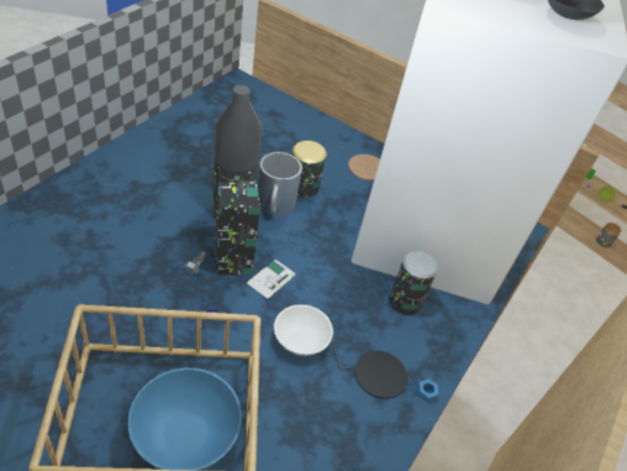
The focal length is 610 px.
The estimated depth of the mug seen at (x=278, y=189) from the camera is 128.4 cm.
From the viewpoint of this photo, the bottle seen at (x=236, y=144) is 113.6 cm away.
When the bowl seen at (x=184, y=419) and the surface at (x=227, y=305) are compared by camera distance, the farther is the surface at (x=227, y=305).
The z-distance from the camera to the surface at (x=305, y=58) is 170.5 cm.
